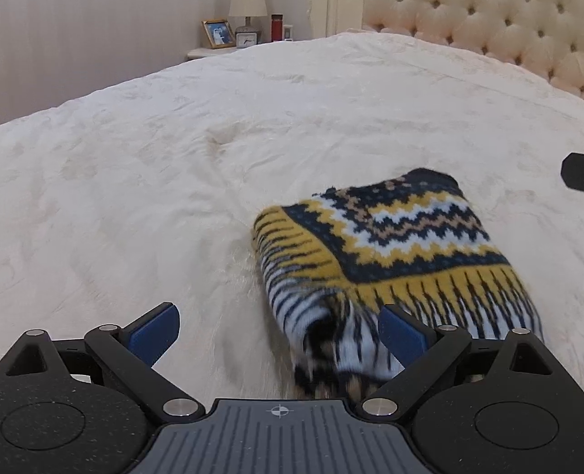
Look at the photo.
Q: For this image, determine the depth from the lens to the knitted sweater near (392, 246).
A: 9.8 inches
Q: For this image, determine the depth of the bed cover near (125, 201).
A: 13.4 inches
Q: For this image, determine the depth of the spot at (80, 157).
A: 16.0 inches
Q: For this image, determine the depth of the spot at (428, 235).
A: 10.1 inches
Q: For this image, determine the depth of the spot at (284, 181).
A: 15.1 inches
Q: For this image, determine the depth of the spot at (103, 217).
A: 12.6 inches
